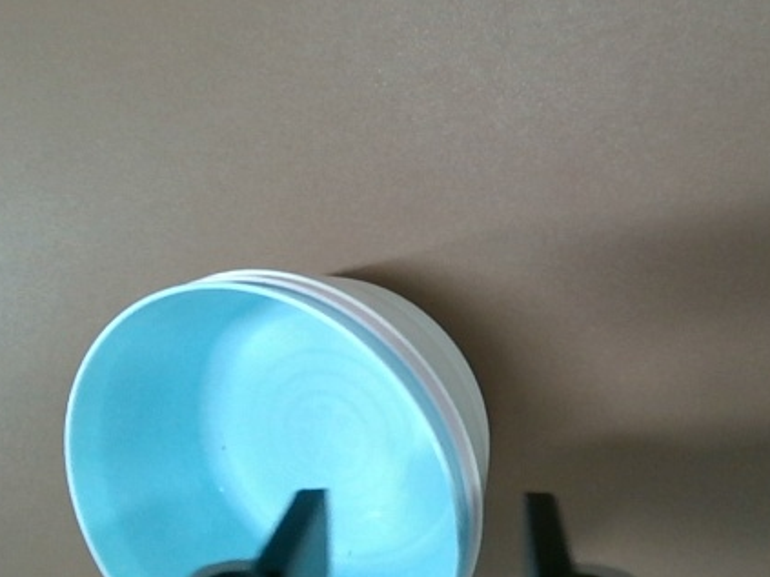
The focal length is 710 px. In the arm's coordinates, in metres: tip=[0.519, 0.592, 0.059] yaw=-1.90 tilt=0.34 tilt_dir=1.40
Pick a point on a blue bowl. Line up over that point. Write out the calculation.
Blue bowl: at (270, 454)
Spot straight below the gripper: (490, 449)
Gap right in the image ≈ -0.076 m
Gap up in the image ≈ -0.010 m
Image right, in the arm's axes = (cos(yaw), sin(yaw)) = (cos(-1.90), sin(-1.90)) = (-0.323, -0.946)
Image up, in the arm's axes = (-sin(yaw), cos(yaw)) = (0.946, -0.323)
Move = gap right * image right + gap up * image up = -0.076 * (-0.323, -0.946) + (-0.010) * (0.946, -0.323) = (0.015, 0.075) m
Target = tip + move = (0.519, 0.592) + (0.015, 0.075) = (0.534, 0.667) m
Length of the move = sqrt(0.015^2 + 0.075^2) = 0.076 m
Lined up before moving (within 0.02 m)? 0.076 >= 0.02, so no
